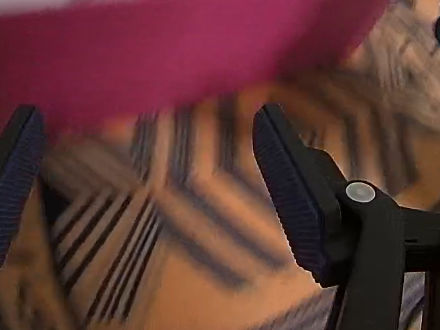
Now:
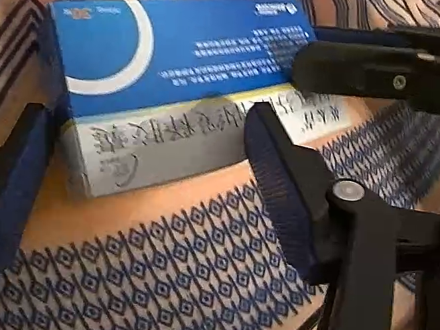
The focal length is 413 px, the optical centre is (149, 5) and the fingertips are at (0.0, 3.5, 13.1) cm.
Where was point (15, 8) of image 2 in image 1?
[141, 208]
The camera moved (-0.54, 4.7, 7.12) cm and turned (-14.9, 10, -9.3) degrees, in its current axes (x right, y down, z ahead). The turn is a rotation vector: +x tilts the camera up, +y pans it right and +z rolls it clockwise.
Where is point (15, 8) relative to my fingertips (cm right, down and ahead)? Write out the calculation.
Same point in image 1: (141, 208)
Lens distortion: too large to triangulate
Estimated depth ≈ 14.4 cm
Right of the camera = (x - centre x) × depth / focal length = (15 - 149) × 14.4 / 413 = -4.7 cm
Down from the camera = (y - centre y) × depth / focal length = (8 - 5) × 14.4 / 413 = 0.1 cm
Offset = (right, down, depth) - fingertips = (-4.7, 0.1, 14.4) - (0.0, 3.5, 13.1) = (-4.7, -3.4, 1.3) cm
Between the fingers? no
